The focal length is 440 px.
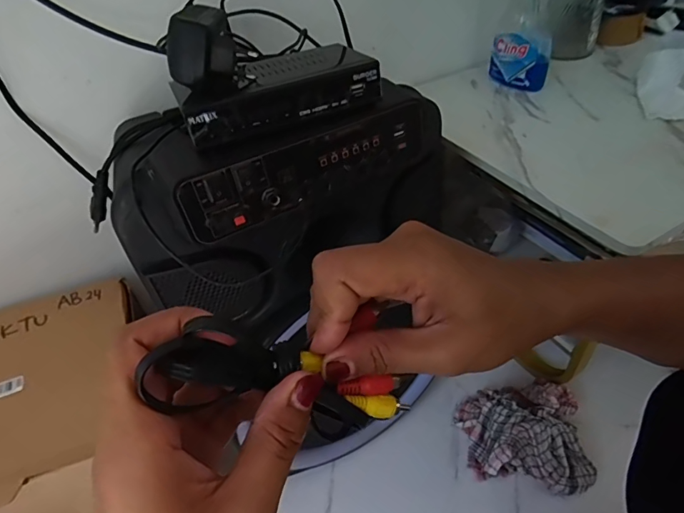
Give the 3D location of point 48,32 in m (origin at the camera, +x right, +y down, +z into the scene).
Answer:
(-0.299, -0.229, 0.465)

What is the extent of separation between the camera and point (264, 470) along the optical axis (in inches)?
6.42

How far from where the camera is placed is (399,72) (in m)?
0.964

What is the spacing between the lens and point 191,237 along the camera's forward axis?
36.7 cm

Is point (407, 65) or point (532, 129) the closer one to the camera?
point (532, 129)

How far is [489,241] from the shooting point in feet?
2.453

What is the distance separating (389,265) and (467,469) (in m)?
0.589

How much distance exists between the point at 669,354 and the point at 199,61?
1.325 feet

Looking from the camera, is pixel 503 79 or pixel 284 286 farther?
pixel 503 79

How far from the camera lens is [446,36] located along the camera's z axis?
799 millimetres

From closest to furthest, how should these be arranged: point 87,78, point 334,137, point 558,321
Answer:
point 558,321 < point 334,137 < point 87,78

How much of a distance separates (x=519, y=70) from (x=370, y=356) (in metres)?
0.621

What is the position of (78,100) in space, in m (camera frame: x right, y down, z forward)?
(-0.296, -0.176, 0.511)

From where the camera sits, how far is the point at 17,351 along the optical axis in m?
0.533

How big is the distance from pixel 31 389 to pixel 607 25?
101.8 cm

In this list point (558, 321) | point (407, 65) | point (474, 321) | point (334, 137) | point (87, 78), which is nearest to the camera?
point (474, 321)

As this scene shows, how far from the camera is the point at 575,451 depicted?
61.5cm

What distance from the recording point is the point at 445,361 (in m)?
0.191

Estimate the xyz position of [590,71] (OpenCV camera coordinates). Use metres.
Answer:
(0.401, -0.297, 0.687)

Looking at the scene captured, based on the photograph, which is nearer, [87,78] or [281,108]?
[281,108]

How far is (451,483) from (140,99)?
2.183 feet

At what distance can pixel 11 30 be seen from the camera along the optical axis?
451mm

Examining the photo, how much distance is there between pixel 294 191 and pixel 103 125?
11.78 inches
